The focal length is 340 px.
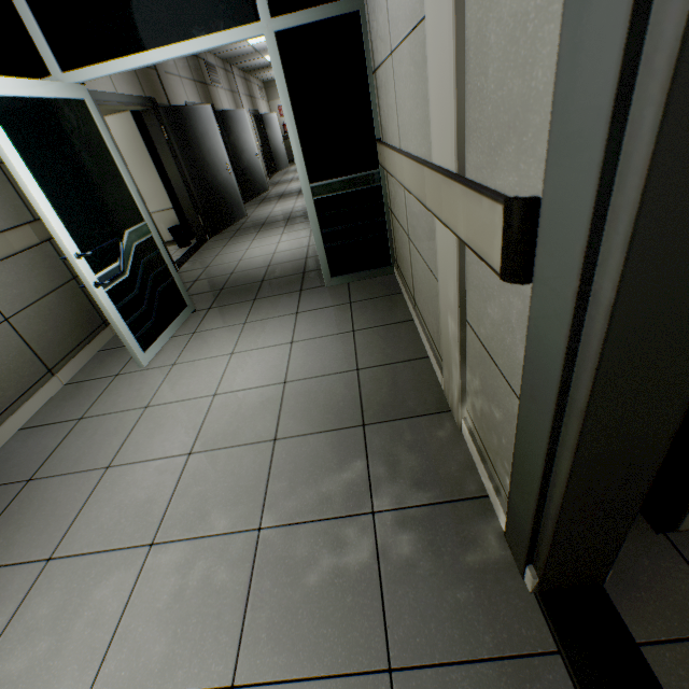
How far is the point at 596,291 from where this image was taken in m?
0.57

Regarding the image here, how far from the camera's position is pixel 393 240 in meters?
3.24

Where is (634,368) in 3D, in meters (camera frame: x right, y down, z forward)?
(0.51, 0.04, 0.61)

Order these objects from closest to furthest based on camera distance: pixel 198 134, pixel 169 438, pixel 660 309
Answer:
pixel 660 309 → pixel 169 438 → pixel 198 134

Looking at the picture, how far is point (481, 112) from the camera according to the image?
88cm

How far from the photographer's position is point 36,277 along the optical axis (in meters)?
2.86

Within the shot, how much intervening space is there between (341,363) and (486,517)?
1.31 m

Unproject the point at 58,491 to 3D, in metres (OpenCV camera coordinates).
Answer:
(-1.59, 0.82, 1.92)

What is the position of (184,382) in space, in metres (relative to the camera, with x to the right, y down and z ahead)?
(-1.19, 0.29, 2.57)

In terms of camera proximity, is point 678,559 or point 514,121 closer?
point 514,121

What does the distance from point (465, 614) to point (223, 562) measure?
0.94 metres

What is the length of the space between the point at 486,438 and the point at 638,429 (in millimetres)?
720

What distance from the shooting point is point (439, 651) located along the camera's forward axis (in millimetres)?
1057

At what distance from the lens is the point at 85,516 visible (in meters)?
1.74

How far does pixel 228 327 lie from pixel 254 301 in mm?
498

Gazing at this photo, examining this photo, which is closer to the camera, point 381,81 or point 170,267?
point 381,81

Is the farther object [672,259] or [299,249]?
[299,249]

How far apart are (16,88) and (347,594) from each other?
10.8 ft

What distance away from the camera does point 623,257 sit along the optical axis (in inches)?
19.6

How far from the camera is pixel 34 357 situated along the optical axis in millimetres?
2723

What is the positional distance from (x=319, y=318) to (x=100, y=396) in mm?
1803

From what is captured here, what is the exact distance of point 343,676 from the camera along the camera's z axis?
1052 mm

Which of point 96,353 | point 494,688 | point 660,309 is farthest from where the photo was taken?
point 96,353
